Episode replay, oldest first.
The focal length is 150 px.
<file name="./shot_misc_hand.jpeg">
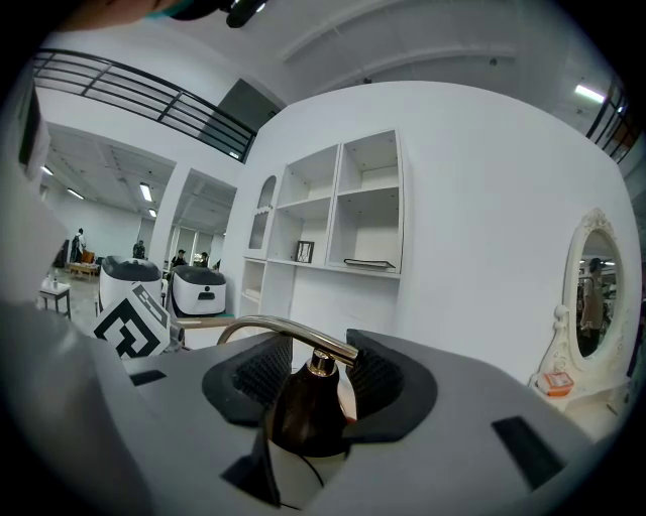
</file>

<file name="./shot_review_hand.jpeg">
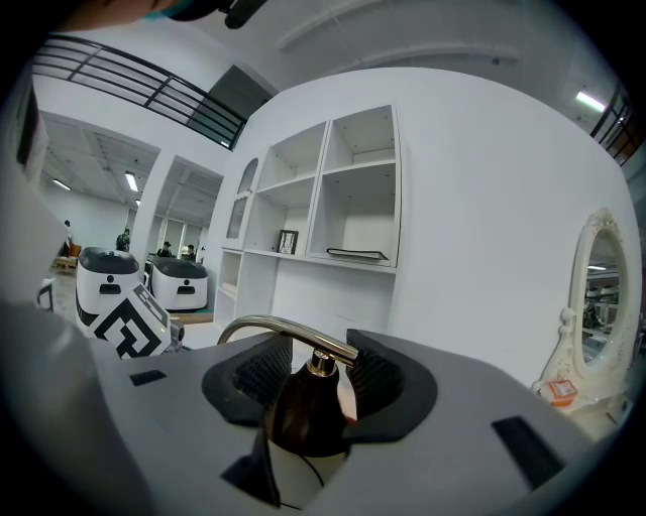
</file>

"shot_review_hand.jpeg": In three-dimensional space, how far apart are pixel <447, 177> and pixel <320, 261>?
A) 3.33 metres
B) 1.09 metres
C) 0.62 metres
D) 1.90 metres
C

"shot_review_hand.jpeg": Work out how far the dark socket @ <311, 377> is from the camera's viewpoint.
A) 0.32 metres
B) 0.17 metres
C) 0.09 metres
C

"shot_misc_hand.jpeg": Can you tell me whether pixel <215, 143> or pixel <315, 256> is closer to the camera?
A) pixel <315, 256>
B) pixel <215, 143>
A

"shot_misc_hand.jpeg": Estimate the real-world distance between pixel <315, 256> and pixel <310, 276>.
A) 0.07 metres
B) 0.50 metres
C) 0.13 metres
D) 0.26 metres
C

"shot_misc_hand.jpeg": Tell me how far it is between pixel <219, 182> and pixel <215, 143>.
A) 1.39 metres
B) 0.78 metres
B

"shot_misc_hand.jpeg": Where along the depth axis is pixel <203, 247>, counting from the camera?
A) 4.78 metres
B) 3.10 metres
A

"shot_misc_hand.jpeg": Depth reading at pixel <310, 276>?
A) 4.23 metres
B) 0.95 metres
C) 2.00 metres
B

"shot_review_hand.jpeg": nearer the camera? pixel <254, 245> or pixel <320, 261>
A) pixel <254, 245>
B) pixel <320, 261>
B

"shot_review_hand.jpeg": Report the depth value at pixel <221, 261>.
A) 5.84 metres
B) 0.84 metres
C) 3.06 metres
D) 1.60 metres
B

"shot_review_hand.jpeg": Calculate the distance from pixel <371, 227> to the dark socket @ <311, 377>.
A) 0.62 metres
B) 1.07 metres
A

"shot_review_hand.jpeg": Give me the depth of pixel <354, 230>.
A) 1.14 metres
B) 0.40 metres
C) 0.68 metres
C

